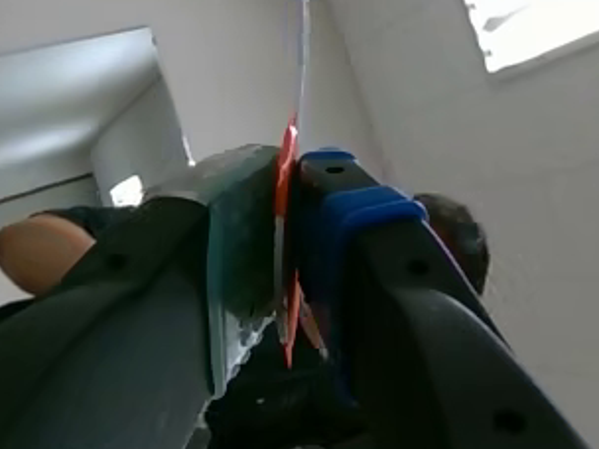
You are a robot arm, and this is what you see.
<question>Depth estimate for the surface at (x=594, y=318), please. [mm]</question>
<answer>2129 mm.</answer>
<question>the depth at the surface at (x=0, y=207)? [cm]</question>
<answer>279.5 cm.</answer>
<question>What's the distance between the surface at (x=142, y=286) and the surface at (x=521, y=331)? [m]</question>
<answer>2.506 m.</answer>
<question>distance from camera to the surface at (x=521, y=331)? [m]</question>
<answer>2.460 m.</answer>
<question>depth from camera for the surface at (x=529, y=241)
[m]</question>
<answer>2.246 m.</answer>
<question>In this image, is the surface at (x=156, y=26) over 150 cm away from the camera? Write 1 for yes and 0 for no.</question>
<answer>1</answer>
